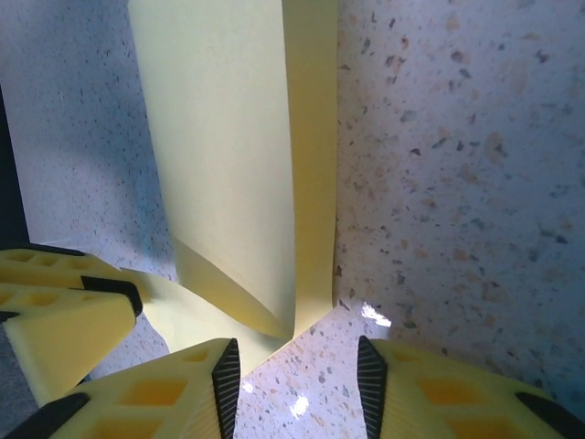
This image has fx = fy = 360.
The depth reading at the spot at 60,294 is 128 mm.
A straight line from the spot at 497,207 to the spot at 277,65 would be 60 mm long.
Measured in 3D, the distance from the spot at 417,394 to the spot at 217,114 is 93 mm.
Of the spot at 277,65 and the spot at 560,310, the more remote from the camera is the spot at 277,65.
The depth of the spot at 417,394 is 64 mm.
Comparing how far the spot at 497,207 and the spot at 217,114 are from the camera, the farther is the spot at 217,114.
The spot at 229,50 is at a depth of 100 mm.
